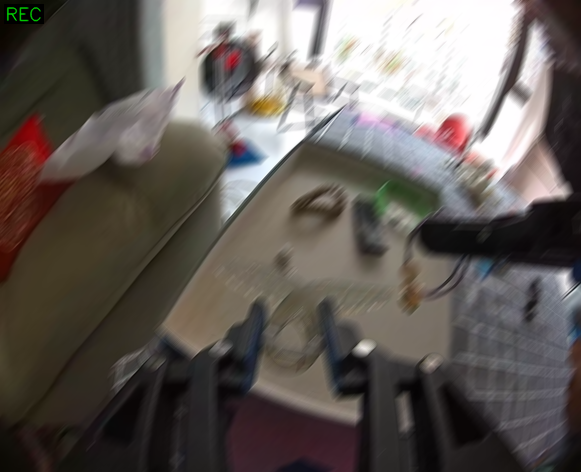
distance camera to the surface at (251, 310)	104 mm.
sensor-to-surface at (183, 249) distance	442 mm.
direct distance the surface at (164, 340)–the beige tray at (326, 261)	158 mm.
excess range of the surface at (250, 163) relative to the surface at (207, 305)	1071 mm.
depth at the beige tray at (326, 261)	204 mm.
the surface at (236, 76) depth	1281 mm.
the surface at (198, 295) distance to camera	155 mm.
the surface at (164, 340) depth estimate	147 mm.
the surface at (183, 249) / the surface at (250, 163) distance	933 mm.
